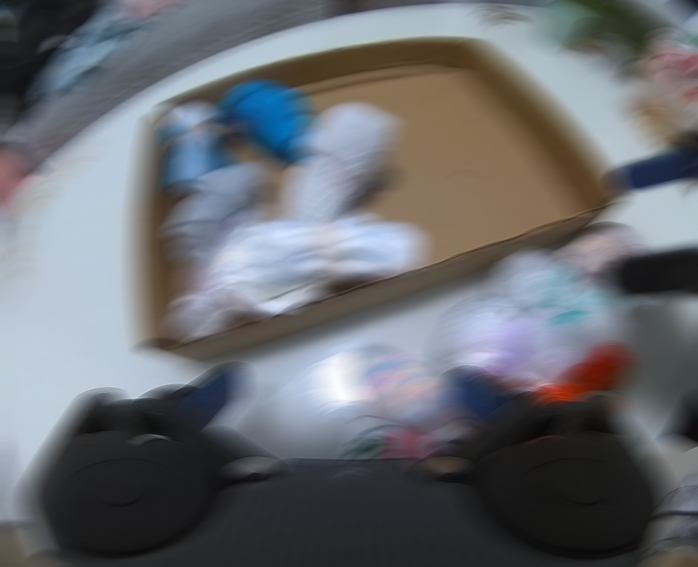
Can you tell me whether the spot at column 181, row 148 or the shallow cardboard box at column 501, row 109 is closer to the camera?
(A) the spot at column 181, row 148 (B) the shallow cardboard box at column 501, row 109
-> (A)
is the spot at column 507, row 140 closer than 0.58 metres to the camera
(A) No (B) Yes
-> (B)
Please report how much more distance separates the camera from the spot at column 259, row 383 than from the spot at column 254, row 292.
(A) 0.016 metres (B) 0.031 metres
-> (B)
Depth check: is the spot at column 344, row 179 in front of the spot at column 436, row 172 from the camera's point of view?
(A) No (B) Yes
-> (B)
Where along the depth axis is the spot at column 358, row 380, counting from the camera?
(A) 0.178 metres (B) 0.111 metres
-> (A)
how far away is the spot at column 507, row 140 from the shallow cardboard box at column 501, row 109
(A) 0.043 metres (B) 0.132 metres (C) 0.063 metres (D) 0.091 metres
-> (A)
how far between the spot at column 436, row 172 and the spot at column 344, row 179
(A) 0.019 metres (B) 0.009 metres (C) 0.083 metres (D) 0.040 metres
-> (C)
